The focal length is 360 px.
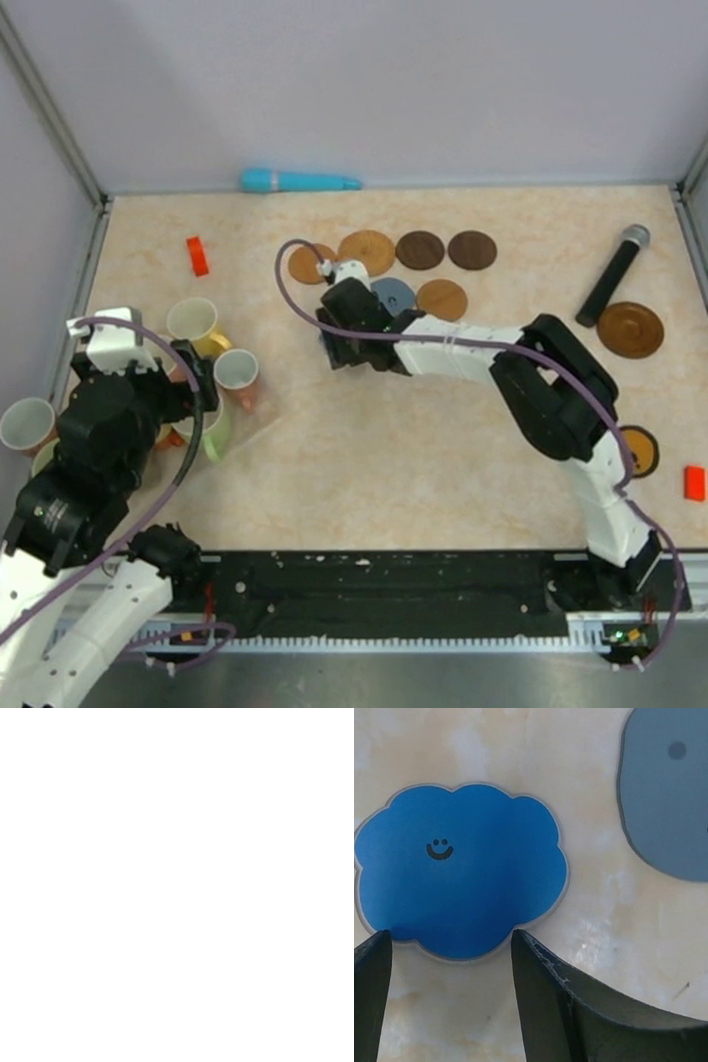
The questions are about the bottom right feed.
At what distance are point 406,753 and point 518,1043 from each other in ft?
0.429

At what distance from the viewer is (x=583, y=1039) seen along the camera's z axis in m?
0.070

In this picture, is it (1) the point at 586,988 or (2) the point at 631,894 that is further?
(2) the point at 631,894

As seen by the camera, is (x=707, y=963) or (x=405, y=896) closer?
(x=405, y=896)

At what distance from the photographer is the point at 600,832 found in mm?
154

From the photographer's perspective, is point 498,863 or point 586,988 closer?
point 586,988

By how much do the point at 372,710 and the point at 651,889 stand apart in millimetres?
135

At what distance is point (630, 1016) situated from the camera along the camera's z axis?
0.235ft

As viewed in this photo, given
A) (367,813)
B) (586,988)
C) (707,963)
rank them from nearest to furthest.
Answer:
1. (586,988)
2. (367,813)
3. (707,963)

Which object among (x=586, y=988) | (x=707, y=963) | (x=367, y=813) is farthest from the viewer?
(x=707, y=963)

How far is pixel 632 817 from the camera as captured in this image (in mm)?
154

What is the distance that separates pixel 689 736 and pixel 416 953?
0.139 m

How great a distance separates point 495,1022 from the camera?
15.5 cm

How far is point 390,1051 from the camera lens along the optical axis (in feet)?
0.491

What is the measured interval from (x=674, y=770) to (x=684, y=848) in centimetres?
3.1

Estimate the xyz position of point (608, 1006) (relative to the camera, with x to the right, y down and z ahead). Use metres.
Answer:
(0.016, 0.025, 0.079)

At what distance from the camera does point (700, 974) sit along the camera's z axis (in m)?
0.165

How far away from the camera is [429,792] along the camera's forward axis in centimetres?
14.3

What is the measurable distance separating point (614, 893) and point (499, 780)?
0.065 m

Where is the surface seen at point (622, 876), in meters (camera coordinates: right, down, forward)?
(0.036, -0.003, 0.157)

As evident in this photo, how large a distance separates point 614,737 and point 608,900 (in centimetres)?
6.4

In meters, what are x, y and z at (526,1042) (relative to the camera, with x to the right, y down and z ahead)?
(-0.002, 0.052, 0.121)

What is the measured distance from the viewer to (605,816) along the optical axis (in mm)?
154
